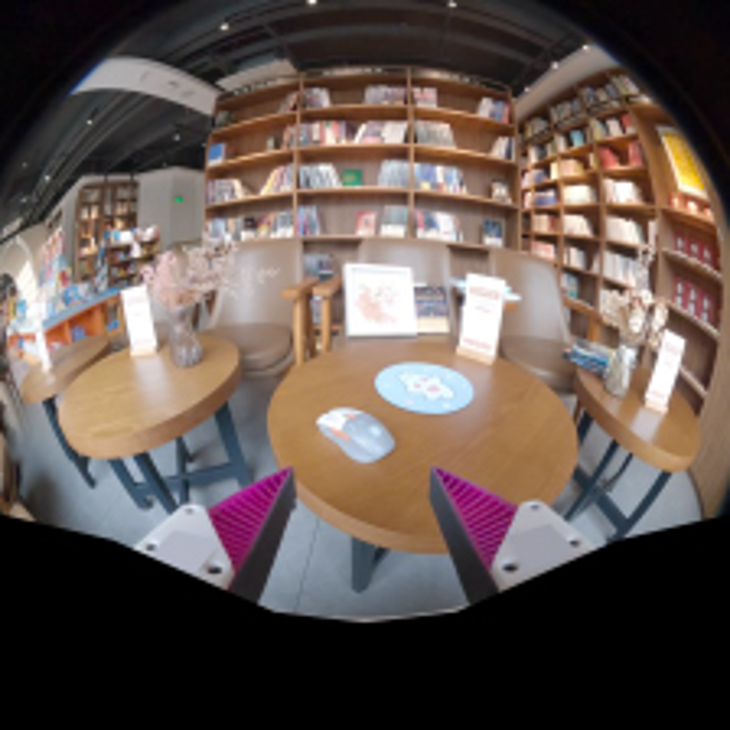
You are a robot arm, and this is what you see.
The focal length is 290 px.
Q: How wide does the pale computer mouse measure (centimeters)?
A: About 6.1 cm
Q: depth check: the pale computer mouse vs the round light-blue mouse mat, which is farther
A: The round light-blue mouse mat
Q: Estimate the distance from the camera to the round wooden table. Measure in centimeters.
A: About 36.8 cm
